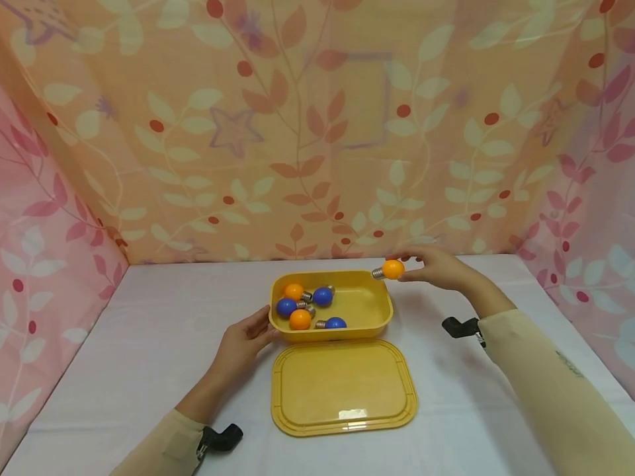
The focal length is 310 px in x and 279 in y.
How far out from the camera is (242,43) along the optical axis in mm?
473

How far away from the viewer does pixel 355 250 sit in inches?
31.97

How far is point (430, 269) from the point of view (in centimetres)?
52.6

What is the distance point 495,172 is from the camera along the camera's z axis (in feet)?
2.128

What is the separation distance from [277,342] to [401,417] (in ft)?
0.874

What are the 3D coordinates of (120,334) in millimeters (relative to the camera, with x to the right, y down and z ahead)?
(-397, 216, 629)

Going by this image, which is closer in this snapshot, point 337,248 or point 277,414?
point 277,414

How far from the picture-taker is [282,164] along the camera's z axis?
2.028ft

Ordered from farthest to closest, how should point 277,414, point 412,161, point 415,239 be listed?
point 415,239 → point 412,161 → point 277,414

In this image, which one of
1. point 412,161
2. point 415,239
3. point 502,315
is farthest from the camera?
point 415,239

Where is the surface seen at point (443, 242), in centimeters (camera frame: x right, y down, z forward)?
(32.4, 1.4, 79.3)

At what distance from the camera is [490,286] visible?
1.561ft

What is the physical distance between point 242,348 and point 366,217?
0.414m

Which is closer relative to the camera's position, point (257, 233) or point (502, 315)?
point (502, 315)

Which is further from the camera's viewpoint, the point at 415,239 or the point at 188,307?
the point at 415,239

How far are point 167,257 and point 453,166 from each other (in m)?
0.720

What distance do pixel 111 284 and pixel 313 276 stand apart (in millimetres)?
470

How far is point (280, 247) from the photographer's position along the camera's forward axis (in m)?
0.791

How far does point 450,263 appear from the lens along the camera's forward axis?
0.502m

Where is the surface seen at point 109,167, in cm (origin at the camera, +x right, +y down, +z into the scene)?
(-40.1, -15.1, 60.0)

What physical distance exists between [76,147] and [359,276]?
2.153 feet

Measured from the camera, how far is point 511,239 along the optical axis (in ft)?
2.653

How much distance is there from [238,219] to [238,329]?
0.287 m
